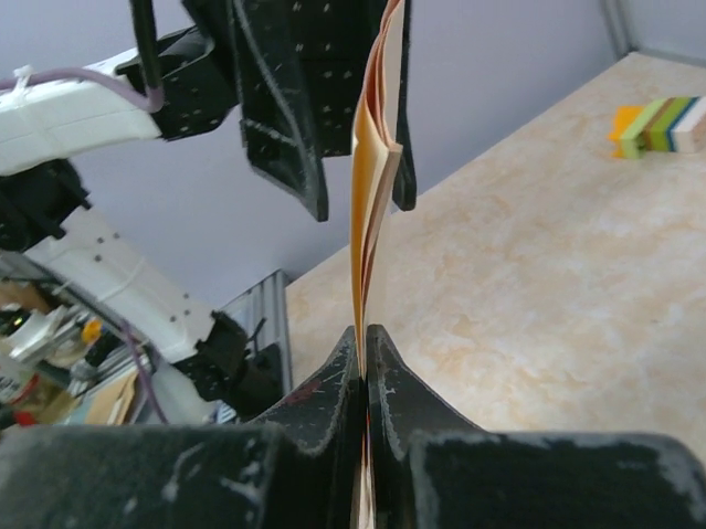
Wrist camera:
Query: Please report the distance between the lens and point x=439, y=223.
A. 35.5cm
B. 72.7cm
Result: B
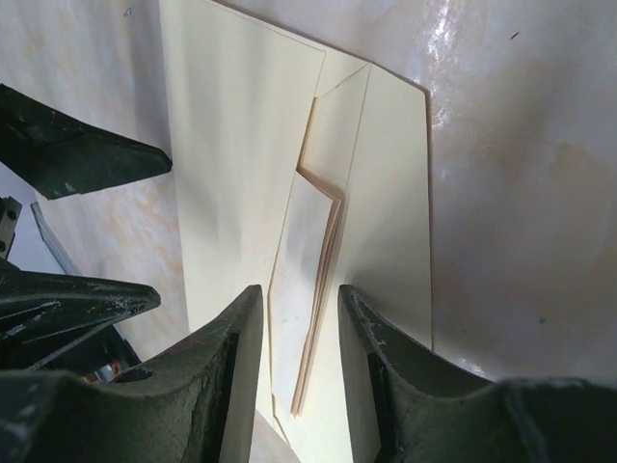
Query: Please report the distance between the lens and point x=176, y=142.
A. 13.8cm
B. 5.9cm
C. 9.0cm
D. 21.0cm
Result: D
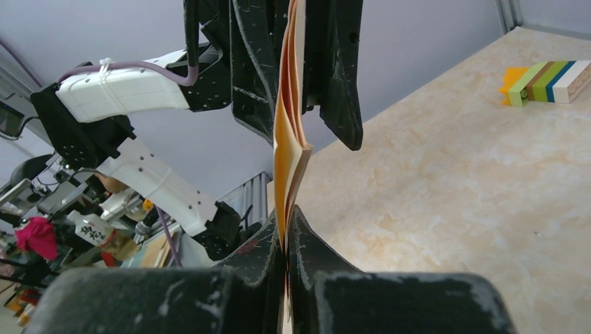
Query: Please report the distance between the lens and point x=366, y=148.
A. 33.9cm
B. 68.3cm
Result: B
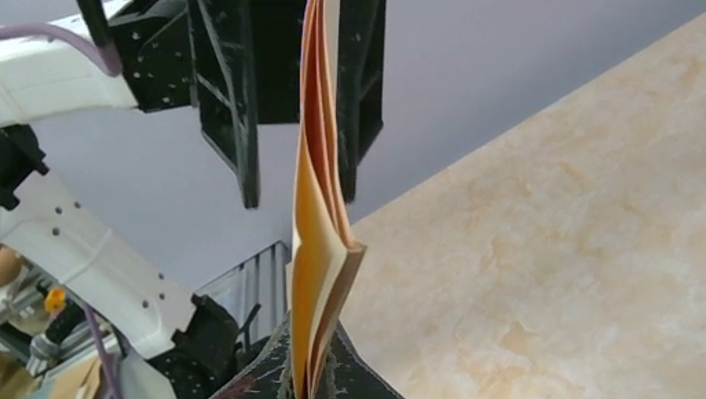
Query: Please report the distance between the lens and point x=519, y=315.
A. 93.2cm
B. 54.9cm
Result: B
